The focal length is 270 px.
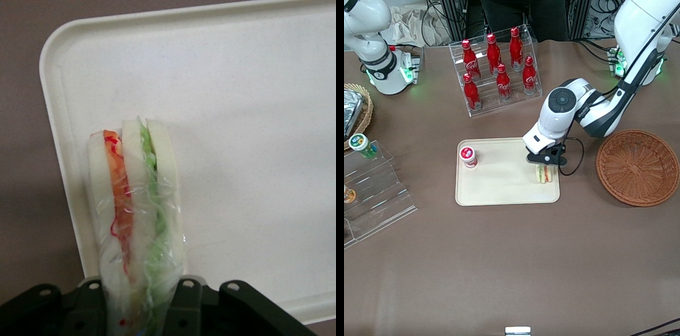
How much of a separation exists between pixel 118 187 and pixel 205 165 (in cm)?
9.0

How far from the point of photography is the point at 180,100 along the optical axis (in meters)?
0.206

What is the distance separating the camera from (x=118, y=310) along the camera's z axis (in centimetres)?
10.6

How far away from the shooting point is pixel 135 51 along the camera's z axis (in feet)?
0.653

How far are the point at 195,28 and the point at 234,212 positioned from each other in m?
0.145

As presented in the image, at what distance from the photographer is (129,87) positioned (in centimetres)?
20.2

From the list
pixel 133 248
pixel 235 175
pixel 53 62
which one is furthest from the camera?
pixel 235 175

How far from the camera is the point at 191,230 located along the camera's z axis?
222 mm

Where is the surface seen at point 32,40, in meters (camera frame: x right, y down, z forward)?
(-0.096, -0.090, 0.198)

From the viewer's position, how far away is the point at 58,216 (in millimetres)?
217

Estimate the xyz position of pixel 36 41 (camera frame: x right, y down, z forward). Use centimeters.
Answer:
(-9.3, -9.0, 19.8)

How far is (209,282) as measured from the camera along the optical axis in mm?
230

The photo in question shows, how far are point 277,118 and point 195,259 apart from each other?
0.437 feet

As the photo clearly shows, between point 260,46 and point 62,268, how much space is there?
0.235 metres

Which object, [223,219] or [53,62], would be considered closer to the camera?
[53,62]

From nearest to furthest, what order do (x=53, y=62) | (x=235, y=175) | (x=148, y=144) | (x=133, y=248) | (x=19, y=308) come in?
(x=19, y=308), (x=133, y=248), (x=148, y=144), (x=53, y=62), (x=235, y=175)

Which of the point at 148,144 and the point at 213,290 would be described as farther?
the point at 148,144

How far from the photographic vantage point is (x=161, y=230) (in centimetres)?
12.6

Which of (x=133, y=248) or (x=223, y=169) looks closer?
(x=133, y=248)

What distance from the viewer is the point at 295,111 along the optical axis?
0.695ft

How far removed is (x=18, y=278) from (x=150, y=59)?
20.1 centimetres

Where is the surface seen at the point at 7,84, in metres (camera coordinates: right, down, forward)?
(-0.115, -0.060, 0.201)

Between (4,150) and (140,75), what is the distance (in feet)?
0.380
